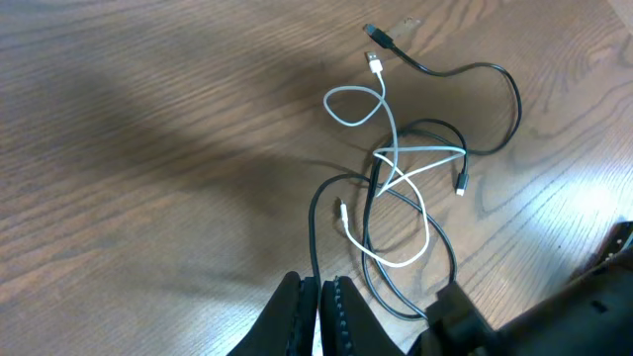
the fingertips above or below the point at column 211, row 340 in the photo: above
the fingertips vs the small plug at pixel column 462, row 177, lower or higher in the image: lower
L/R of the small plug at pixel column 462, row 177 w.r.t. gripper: right
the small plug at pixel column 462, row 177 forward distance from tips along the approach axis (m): 0.294
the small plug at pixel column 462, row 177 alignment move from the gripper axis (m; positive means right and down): 0.181, 0.105
